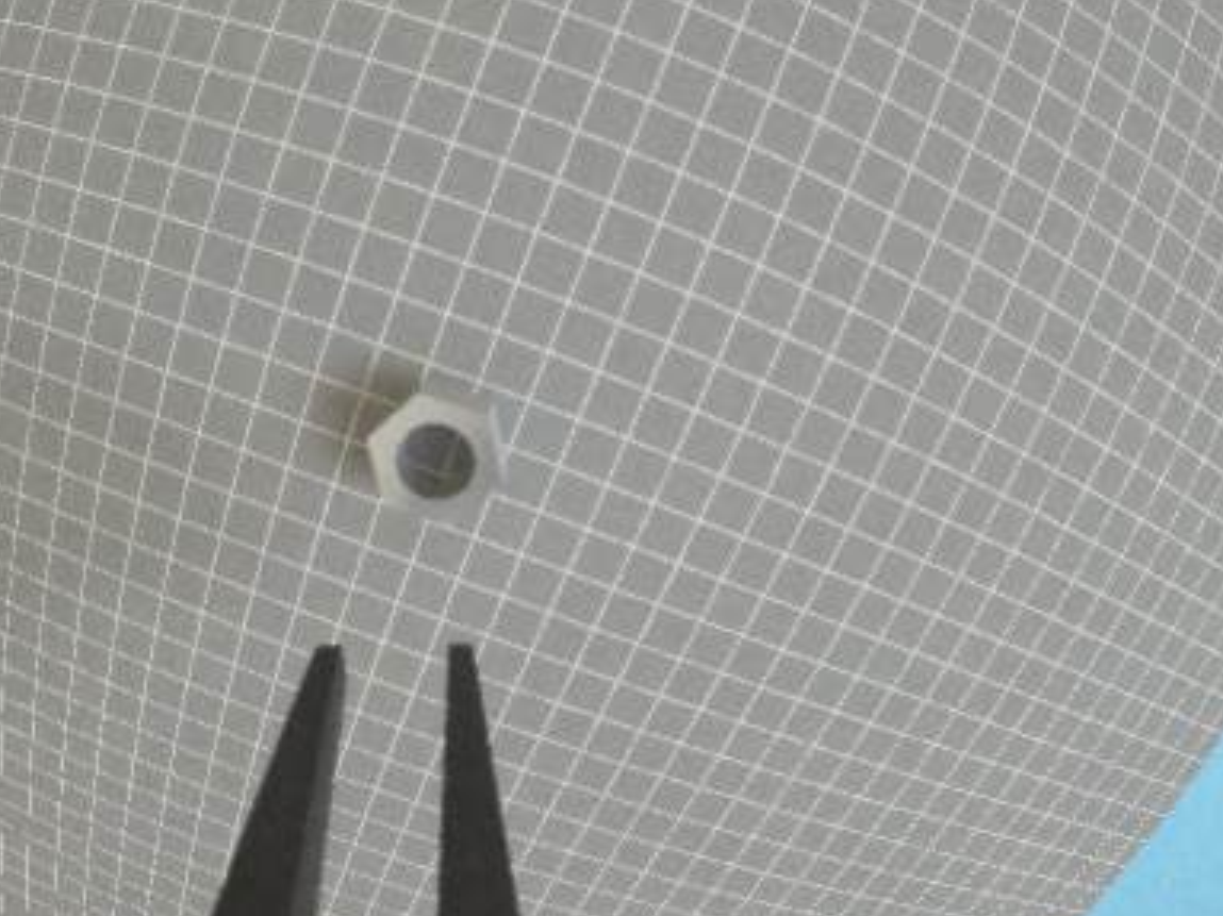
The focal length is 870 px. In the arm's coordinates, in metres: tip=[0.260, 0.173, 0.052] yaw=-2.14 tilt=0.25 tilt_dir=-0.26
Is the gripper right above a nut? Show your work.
Nut: at (429, 489)
Where the gripper would land: (434, 548)
Gap right in the image ≈ 0.001 m
Gap up in the image ≈ 0.017 m
Image right, in the arm's axes = (cos(yaw), sin(yaw)) = (cos(-2.14), sin(-2.14)) = (-0.539, -0.842)
Image up, in the arm's axes = (-sin(yaw), cos(yaw)) = (0.842, -0.539)
Move = gap right × image right + gap up × image up = 0.001 × (-0.539, -0.842) + 0.017 × (0.842, -0.539) = (0.014, -0.010) m
Target = tip + move = (0.260, 0.173) + (0.014, -0.010) = (0.274, 0.163) m
Length of the move = √(0.014² + (-0.010)²) = 0.017 m
Lined up (within 0.02 m)? 0.017 < 0.02, so yes
